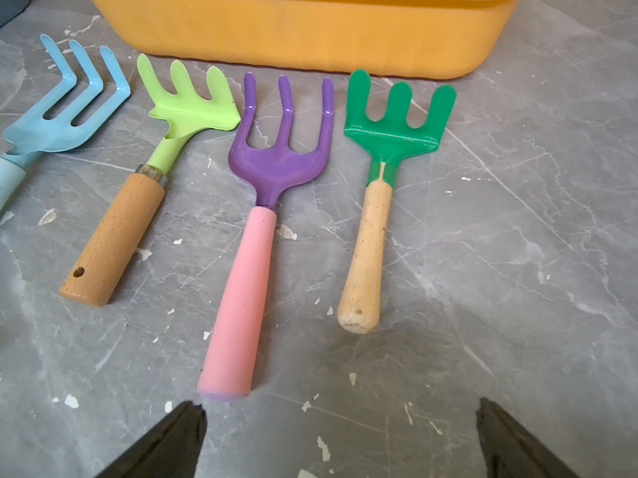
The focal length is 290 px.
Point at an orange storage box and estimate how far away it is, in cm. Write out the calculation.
Pixel: (413, 35)
Endpoints: (120, 36), (498, 36)
Size in pixels = 498 - 120 = 378 px
True size ≈ 29.7 cm
Depth = focal length × true size / size in pixels = 290 × 29.7 / 378 = 22.8 cm
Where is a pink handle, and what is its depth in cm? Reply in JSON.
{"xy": [227, 374], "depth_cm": 14.3}
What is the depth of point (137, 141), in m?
0.229
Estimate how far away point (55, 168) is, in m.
0.220
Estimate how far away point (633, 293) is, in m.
0.176
